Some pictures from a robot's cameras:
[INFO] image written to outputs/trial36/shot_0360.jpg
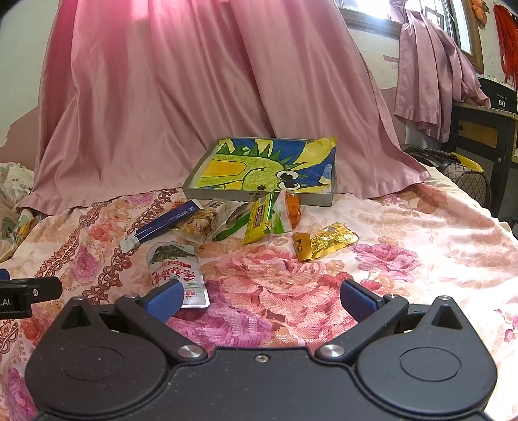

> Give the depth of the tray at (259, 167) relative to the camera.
About 63.8 centimetres
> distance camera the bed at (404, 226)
About 39.4 centimetres
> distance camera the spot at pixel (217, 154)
About 70.1 centimetres
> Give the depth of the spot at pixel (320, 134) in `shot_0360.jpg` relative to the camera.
About 64.3 centimetres
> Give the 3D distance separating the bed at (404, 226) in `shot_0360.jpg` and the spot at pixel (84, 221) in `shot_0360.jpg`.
About 68.3 centimetres
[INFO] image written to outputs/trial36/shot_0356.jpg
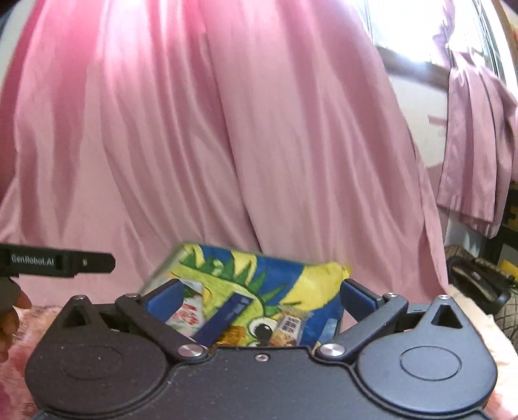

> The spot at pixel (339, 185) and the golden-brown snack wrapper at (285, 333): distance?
About 25.5 centimetres
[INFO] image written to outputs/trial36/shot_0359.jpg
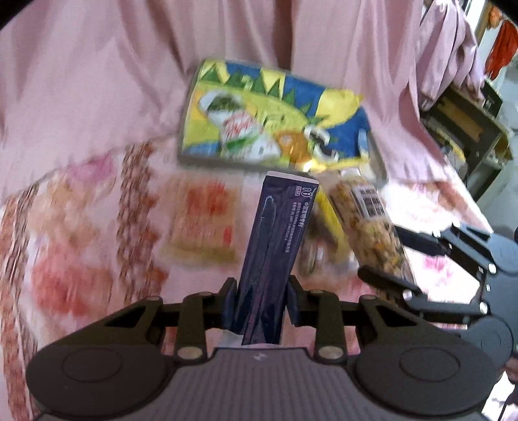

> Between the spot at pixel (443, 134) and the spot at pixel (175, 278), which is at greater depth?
The spot at pixel (443, 134)
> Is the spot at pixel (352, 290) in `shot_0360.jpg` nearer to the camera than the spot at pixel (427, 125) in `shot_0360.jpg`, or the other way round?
The spot at pixel (352, 290) in `shot_0360.jpg`
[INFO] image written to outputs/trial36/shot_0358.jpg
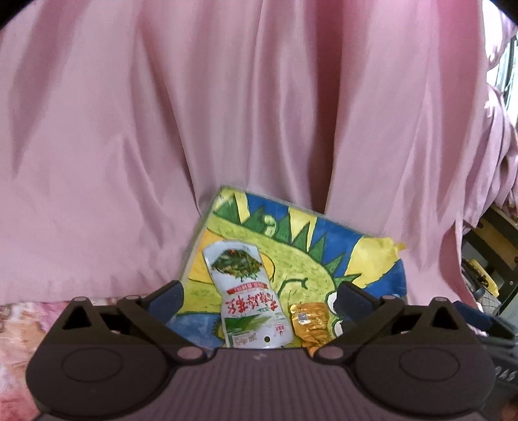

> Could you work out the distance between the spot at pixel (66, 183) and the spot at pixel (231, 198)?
About 26.9 centimetres
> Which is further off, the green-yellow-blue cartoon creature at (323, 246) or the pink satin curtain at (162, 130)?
The green-yellow-blue cartoon creature
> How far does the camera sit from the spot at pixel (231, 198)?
About 38.7 centimetres
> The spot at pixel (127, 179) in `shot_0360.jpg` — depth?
About 64.4 centimetres
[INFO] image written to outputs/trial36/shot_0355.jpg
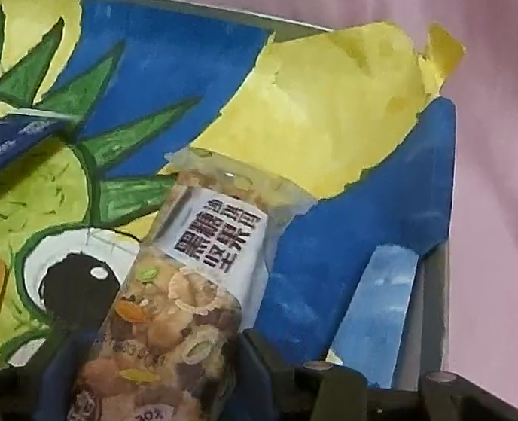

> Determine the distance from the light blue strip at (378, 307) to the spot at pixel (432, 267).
About 2.2 centimetres
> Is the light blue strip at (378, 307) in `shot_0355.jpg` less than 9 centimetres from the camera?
No
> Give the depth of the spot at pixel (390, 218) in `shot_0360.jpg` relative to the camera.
About 42.0 centimetres
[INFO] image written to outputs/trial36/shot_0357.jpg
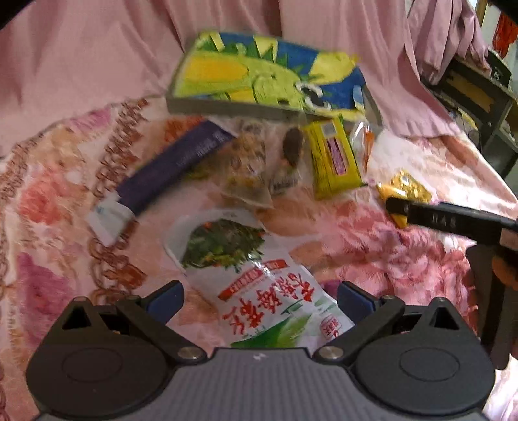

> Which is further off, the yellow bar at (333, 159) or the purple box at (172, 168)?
The yellow bar
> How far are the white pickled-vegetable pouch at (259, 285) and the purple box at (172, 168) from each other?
About 13.3 centimetres
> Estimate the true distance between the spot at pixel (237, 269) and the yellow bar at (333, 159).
About 17.1 centimetres
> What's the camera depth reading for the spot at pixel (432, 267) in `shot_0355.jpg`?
About 17.7 centimetres
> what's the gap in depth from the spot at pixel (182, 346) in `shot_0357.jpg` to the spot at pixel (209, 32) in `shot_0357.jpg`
About 32.0 centimetres
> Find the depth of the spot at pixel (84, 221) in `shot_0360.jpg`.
About 46.1 centimetres
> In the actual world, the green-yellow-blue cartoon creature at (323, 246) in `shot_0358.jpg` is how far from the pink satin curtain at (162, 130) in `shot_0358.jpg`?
About 32.0 centimetres
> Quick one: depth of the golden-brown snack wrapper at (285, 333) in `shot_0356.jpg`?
About 31.2 centimetres
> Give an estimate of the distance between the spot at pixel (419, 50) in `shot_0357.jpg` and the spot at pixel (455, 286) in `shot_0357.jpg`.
About 78.6 centimetres
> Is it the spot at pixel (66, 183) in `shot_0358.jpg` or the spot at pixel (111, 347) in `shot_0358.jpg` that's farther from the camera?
The spot at pixel (66, 183) in `shot_0358.jpg`
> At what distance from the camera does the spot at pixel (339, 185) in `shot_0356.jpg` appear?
About 39.8 centimetres
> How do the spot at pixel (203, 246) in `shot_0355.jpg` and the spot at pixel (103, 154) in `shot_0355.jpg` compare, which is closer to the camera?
The spot at pixel (203, 246) in `shot_0355.jpg`
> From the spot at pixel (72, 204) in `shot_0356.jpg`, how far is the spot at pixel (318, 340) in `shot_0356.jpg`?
About 61.3 centimetres
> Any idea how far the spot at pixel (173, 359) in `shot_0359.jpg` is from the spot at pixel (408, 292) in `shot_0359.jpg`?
About 15.9 centimetres
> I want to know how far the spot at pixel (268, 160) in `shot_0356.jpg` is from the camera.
About 40.3 centimetres
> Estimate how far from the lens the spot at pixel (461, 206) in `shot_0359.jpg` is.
About 40.2 centimetres
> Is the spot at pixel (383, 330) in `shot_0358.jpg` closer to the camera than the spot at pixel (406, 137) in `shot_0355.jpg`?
Yes
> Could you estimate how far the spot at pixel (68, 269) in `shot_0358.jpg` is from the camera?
About 23.2 centimetres
